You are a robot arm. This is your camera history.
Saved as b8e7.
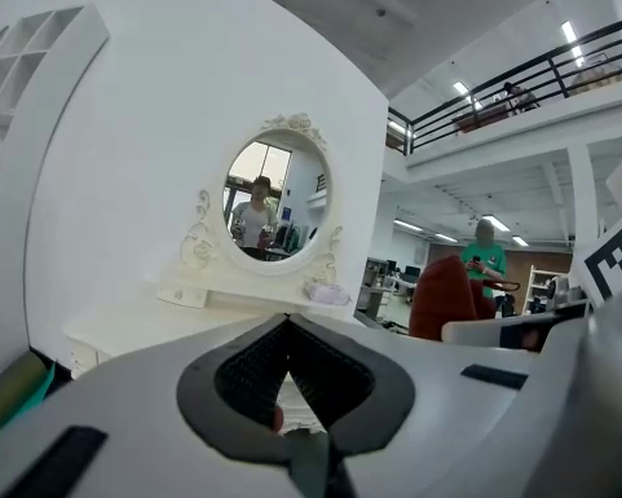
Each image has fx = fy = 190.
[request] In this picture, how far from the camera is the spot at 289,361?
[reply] 10.8 cm
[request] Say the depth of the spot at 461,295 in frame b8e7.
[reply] 16.7 cm
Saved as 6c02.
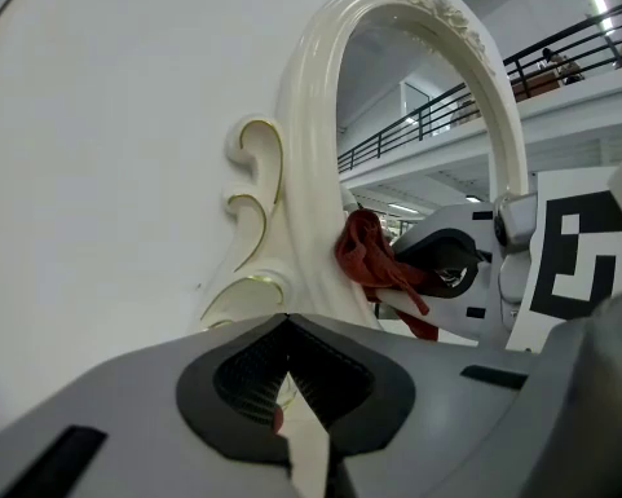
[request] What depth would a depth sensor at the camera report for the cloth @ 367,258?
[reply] 14.7 cm
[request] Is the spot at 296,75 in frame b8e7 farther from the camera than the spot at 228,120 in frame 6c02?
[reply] yes
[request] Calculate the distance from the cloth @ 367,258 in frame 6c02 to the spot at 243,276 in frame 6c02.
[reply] 10.2 cm
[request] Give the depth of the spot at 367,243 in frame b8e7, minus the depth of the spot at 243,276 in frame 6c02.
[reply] 78.7 cm
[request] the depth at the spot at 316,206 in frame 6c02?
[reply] 16.4 cm
